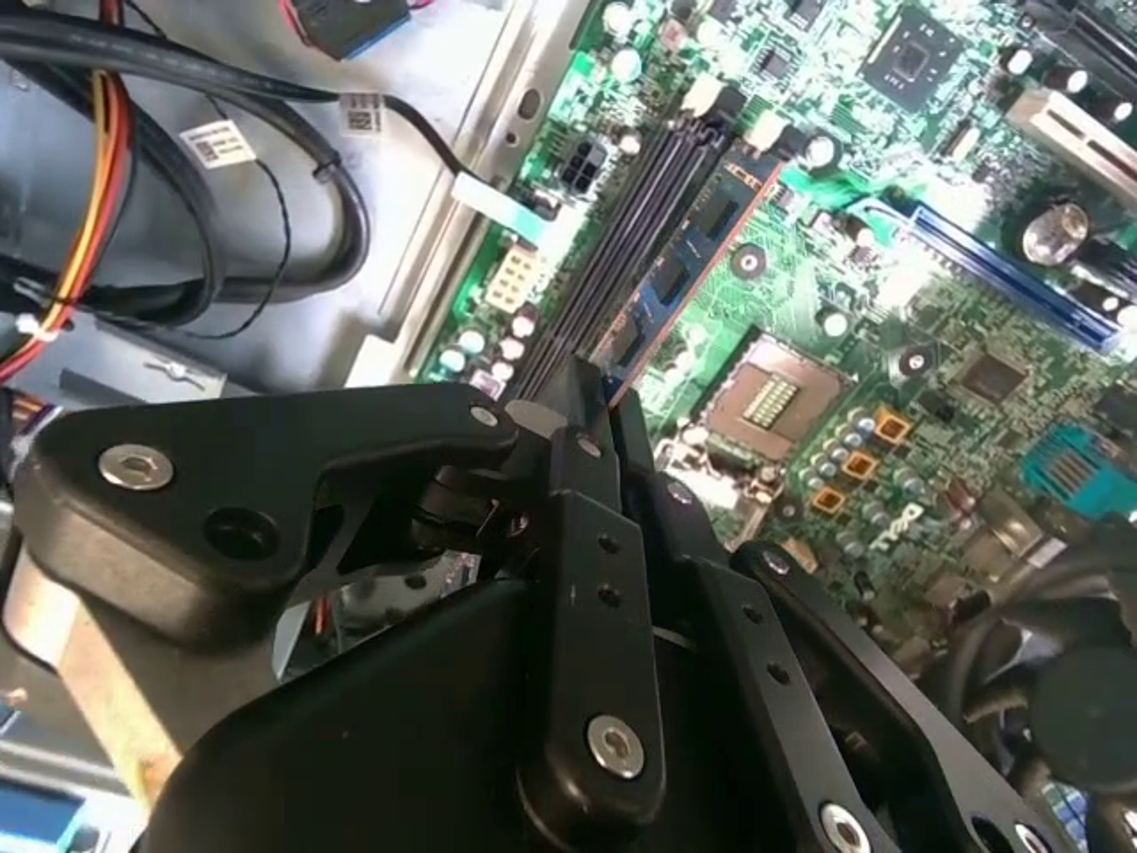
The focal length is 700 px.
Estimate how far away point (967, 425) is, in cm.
26.6
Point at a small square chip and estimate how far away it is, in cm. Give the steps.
Location: (917, 52)
Edge pixels: (882, 37), (942, 80)
Size in the image = √((942 - 882)² + (80 - 37)²) = 74 px
Real size ≈ 2.2 cm
Depth = focal length × real size / size in the image = 700 × 2.2 / 74 = 20.8 cm
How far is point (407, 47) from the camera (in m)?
0.21
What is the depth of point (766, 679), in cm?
7.9
